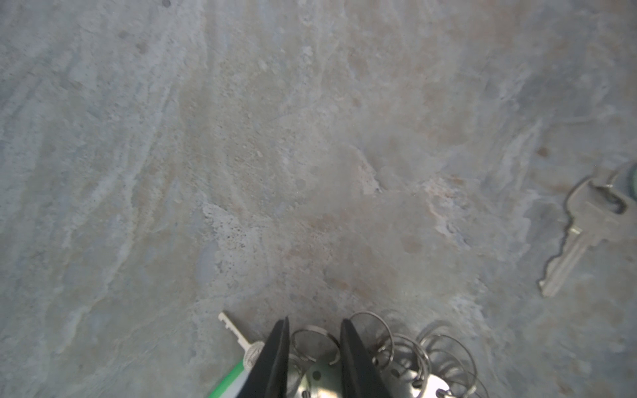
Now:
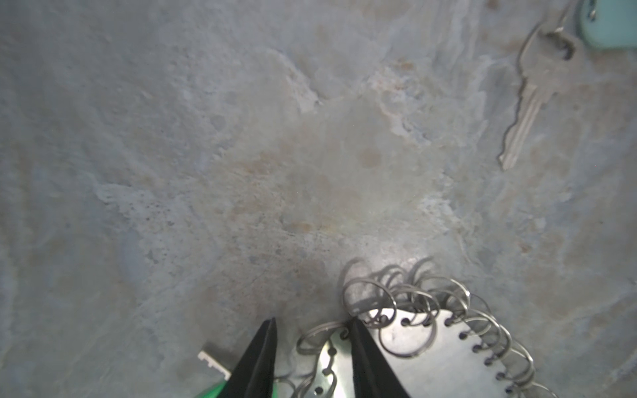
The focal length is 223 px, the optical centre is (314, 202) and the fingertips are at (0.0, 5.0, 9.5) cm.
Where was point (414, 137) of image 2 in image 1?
[456, 239]
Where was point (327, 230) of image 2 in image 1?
[360, 294]
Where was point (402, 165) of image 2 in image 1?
[440, 260]
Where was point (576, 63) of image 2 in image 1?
[628, 218]
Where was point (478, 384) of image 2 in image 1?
out of view
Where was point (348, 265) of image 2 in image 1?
[370, 333]
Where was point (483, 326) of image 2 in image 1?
out of view
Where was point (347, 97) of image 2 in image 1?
[402, 192]
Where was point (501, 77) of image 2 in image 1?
[547, 211]
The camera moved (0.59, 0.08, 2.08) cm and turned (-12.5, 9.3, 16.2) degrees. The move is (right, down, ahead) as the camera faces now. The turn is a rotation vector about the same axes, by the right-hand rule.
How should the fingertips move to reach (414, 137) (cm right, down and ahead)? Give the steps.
Match in image 1: (456, 239)
Lens distortion: small, but non-square pixels can throw off triangulation
Depth by eye ≈ 8.9 cm
Right of the camera ≈ 4.0 cm
Down from the camera ≈ -2.4 cm
From the fingertips = (right, down, depth) − fingertips = (4.0, -2.4, 8.9) − (0.0, 5.0, 9.5) = (4.0, -7.4, -0.6) cm
Would closing now pinch that exact spot? no
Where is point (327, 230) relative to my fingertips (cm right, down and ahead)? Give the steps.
Match in image 1: (360, 294)
Lens distortion: small, but non-square pixels can throw off triangulation
Depth by eye ≈ 9.2 cm
Right of the camera = (x − centre x) × depth / focal length = (327 − 314) × 9.2 / 223 = 0.5 cm
Down from the camera = (y − centre y) × depth / focal length = (230 − 202) × 9.2 / 223 = 1.2 cm
From the fingertips = (right, down, depth) − fingertips = (0.5, 1.2, 9.2) − (0.0, 5.0, 9.5) = (0.5, -3.8, -0.3) cm
Would closing now pinch that exact spot? no
